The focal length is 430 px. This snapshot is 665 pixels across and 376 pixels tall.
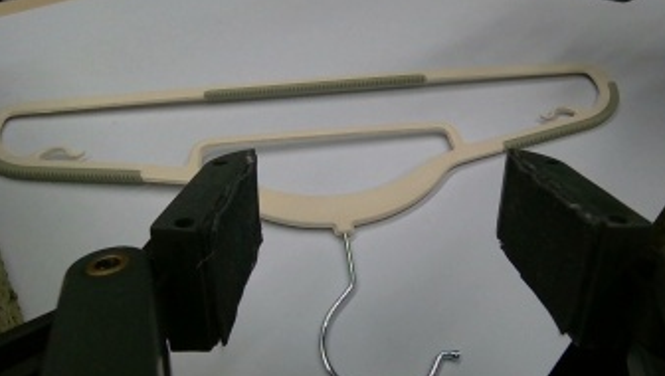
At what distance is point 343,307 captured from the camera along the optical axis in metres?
0.18

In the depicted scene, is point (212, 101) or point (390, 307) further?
point (212, 101)

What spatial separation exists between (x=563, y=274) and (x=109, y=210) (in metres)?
0.21

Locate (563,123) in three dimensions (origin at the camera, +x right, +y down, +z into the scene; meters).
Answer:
(0.147, -0.041, 0.265)

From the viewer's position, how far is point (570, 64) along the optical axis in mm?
318

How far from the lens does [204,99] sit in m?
0.29

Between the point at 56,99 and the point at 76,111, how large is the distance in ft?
0.07

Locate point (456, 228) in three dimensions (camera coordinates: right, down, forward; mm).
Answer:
(62, 20, 212)

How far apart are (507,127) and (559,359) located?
152 millimetres

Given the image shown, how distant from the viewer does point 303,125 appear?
27.3cm

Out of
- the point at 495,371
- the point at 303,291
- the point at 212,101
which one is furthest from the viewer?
the point at 212,101

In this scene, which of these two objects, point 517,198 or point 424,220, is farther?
point 424,220

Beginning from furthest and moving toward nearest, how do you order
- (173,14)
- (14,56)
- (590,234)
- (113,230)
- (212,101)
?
(173,14) > (14,56) > (212,101) > (113,230) > (590,234)

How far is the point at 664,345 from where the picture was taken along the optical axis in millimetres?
64

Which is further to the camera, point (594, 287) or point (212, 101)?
point (212, 101)

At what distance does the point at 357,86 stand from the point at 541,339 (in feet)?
0.65

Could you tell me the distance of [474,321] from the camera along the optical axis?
0.18 meters

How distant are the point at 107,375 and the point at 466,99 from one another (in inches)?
11.03

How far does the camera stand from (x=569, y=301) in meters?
0.08

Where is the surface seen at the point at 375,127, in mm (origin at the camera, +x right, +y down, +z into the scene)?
(27, -38, 267)

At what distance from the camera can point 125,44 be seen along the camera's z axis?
0.36 metres

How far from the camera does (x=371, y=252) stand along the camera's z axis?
20.2cm

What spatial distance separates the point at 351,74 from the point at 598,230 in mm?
265
